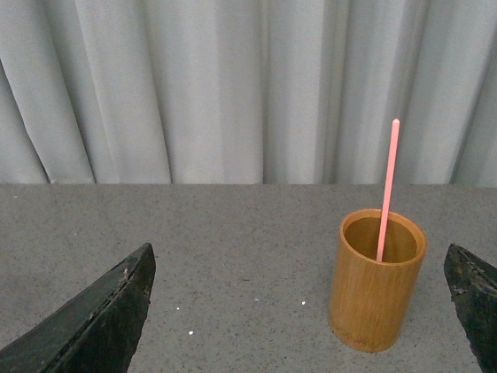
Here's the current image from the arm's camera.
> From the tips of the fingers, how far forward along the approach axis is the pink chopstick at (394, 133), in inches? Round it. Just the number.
10
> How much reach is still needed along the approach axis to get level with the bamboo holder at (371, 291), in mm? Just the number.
152
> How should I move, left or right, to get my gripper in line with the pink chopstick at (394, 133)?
right
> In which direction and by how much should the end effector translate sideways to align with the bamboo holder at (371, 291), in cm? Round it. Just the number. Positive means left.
-9
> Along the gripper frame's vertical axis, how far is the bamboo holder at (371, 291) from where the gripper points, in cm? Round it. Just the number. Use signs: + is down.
19
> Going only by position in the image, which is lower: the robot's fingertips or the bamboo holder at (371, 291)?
the bamboo holder at (371, 291)
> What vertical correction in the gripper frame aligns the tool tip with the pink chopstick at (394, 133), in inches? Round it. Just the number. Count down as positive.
3
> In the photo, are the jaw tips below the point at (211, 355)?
no
